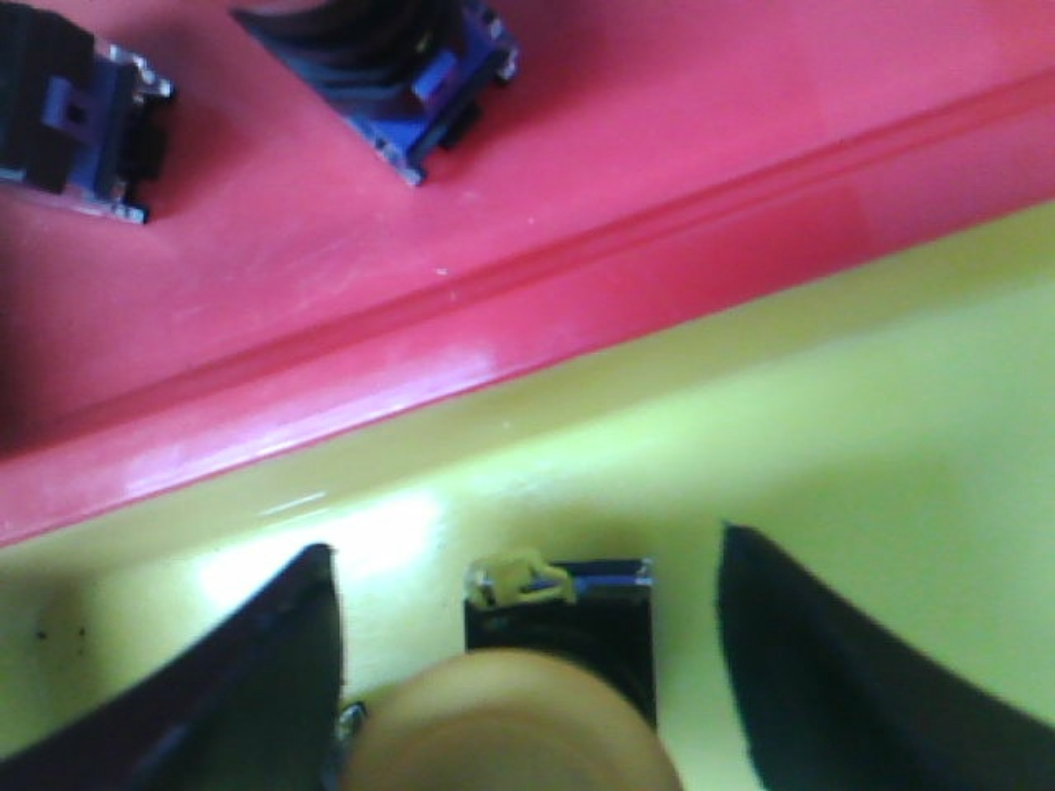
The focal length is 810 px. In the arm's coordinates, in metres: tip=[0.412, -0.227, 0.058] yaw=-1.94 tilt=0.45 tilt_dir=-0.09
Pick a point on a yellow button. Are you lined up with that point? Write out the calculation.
Yellow button: pixel (513, 725)
Going straight down, the gripper lands at: (543, 599)
Offset right in the picture ≈ 0.000 m
Offset up in the picture ≈ -0.006 m
Picture right, in the arm's axes = (cos(yaw), sin(yaw)) = (cos(-1.94), sin(-1.94)) = (-0.361, -0.933)
Picture up, in the arm's axes = (-sin(yaw), cos(yaw)) = (0.933, -0.361)
Move = offset right × picture right + offset up × picture up = 0.000 × (-0.361, -0.933) + (-0.006) × (0.933, -0.361) = (-0.006, 0.002) m
Goal = tip + move = (0.412, -0.227) + (-0.006, 0.002) = (0.406, -0.225) m
Distance to move = √((-0.006)² + 0.002²) = 0.006 m
Lined up (within 0.02 m)? 0.006 < 0.02, so yes
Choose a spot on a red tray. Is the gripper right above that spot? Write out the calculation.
Red tray: pixel (314, 256)
Going straight down, the gripper lands at: (543, 599)
Offset right in the picture ≈ -0.049 m
Offset up in the picture ≈ 0.060 m
Picture right, in the arm's axes = (cos(yaw), sin(yaw)) = (cos(-1.94), sin(-1.94)) = (-0.361, -0.933)
Picture up, in the arm's axes = (-sin(yaw), cos(yaw)) = (0.933, -0.361)
Move = offset right × picture right + offset up × picture up = -0.049 × (-0.361, -0.933) + 0.060 × (0.933, -0.361) = (0.074, 0.024) m
Goal = tip + move = (0.412, -0.227) + (0.074, 0.024) = (0.486, -0.203) m
Distance to move = √(0.074² + 0.024²) = 0.078 m
Lined up (within 0.02 m)? 0.078 ≥ 0.02, so no
